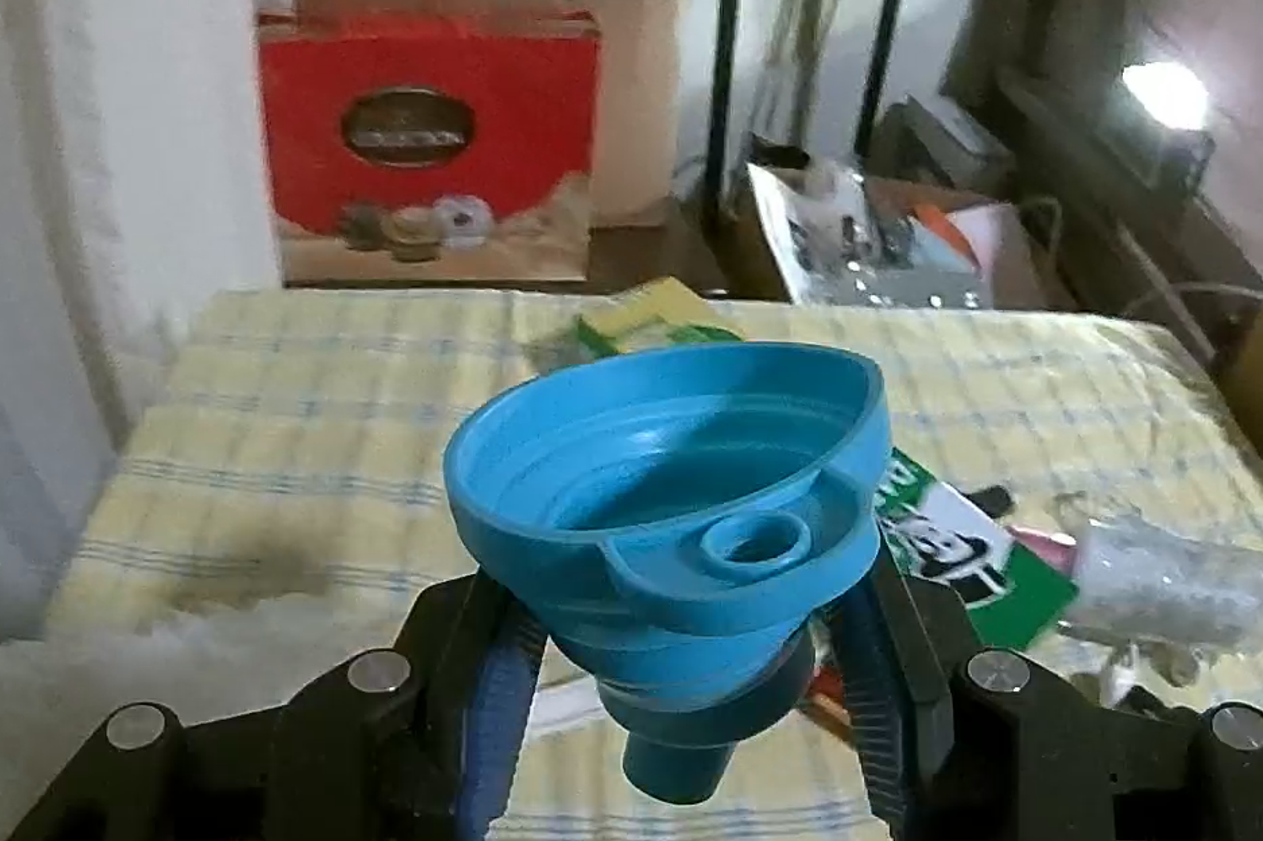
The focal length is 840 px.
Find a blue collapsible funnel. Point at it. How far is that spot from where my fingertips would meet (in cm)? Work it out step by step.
Where the fingertips would meet: at (682, 522), depth ≈ 13.1 cm
Blue collapsible funnel: at (658, 473), depth ≈ 12.0 cm
Ahead = object depth - fingertip depth = 12.0 - 13.1 = -1.1 cm
Right of the fingertips ≈ -0.3 cm
Down from the fingertips ≈ -1.0 cm
Total distance = √(ahead² + right² + down²) = √((-1.1)² + (-0.3)² + (-1.0)²) = 1.5 cm
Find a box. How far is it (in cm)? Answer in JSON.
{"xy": [425, 144], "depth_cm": 67.9}
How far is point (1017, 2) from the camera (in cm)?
110.8
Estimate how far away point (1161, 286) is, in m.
0.676
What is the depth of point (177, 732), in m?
0.066
